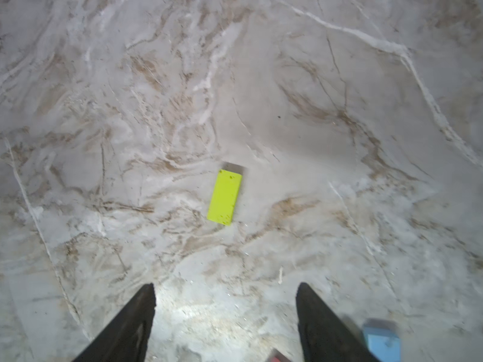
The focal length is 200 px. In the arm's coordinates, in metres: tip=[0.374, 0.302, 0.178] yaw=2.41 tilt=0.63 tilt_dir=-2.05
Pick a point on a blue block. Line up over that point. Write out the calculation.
Blue block: at (384, 342)
Spot straight below the gripper: (250, 243)
Offset right in the picture ~ 0.134 m
Offset up in the picture ~ -0.085 m
Picture right, in the arm's axes = (cos(yaw), sin(yaw)) = (cos(2.41), sin(2.41)) = (-0.744, 0.668)
Picture up, in the arm's axes = (-sin(yaw), cos(yaw)) = (-0.668, -0.744)
Move = offset right * picture right + offset up * picture up = 0.134 * (-0.744, 0.668) + (-0.085) * (-0.668, -0.744) = (-0.043, 0.153) m
Target = tip + move = (0.374, 0.302) + (-0.043, 0.153) = (0.331, 0.455) m
Distance to move = sqrt((-0.043)**2 + 0.153**2) = 0.159 m
Lined up already (within 0.02 m)? 0.159 >= 0.02, so no
